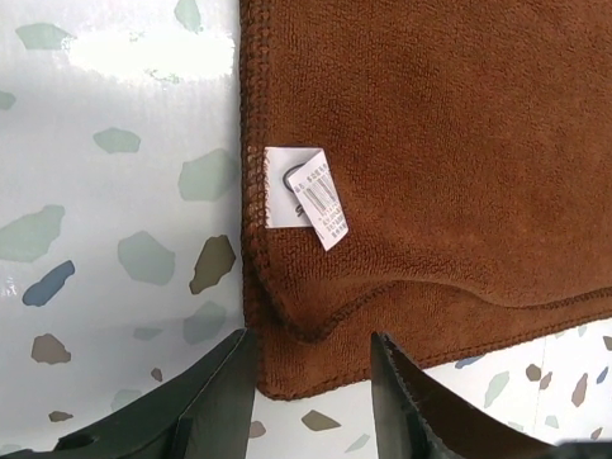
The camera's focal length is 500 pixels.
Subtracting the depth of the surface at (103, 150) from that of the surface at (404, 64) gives 2.8 centimetres.
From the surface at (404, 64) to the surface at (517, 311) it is 12.4 centimetres.
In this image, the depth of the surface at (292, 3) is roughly 15.0 centimetres.
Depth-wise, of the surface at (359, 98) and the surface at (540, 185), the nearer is the surface at (359, 98).
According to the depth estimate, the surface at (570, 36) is 19.6 centimetres from the camera.
